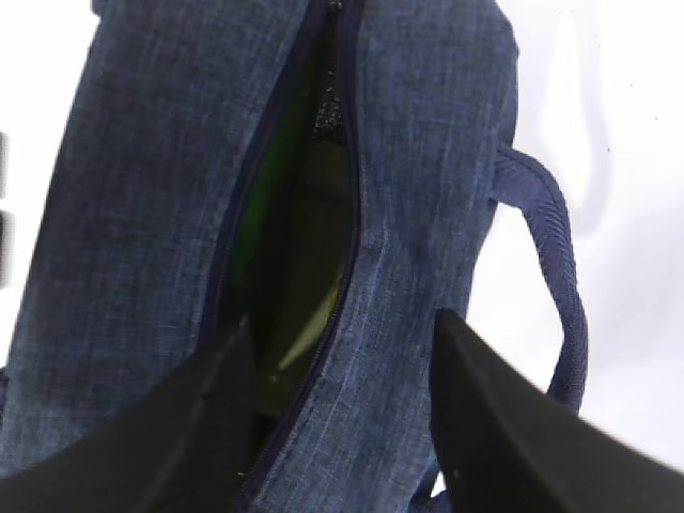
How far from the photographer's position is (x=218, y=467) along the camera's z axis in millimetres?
92

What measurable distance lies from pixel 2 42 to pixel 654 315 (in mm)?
439

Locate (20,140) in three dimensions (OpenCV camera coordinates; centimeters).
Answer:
(-20.9, -6.3, 34.2)

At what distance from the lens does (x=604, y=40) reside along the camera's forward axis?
0.306m

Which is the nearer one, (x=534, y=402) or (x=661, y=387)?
(x=534, y=402)

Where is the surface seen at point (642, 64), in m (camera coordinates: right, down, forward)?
(0.172, -0.099, 0.305)

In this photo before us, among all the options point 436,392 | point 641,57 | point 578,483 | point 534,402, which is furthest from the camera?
point 641,57

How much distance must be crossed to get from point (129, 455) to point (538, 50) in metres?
0.312

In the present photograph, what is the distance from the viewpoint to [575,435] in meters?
0.073

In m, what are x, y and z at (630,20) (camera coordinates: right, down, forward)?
(0.165, -0.125, 0.304)

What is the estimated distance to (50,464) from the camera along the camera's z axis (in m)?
0.066

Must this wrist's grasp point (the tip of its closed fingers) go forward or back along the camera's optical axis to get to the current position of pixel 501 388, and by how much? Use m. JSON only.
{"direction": "back", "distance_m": 0.035}

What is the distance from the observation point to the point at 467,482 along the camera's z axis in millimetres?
93

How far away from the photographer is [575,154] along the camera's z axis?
1.020 ft

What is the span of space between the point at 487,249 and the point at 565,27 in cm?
13.7

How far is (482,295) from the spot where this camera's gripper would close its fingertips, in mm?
217

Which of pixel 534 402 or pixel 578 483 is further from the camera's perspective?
pixel 534 402

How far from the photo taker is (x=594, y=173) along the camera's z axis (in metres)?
0.310

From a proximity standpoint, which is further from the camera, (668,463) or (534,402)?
(668,463)

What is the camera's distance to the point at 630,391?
31.6 cm

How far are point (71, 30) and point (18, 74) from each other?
45 millimetres

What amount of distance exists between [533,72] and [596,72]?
35 mm

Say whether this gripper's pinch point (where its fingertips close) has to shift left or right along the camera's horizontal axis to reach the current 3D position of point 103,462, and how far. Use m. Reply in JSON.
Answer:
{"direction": "left", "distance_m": 0.029}

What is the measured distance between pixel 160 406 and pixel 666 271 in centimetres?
31.5

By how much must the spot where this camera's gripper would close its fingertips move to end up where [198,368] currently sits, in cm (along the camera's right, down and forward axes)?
(-2.5, -0.2, -2.8)

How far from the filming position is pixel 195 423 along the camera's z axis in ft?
0.257

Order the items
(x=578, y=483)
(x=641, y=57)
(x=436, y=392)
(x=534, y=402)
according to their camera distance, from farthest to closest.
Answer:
(x=641, y=57) → (x=436, y=392) → (x=534, y=402) → (x=578, y=483)
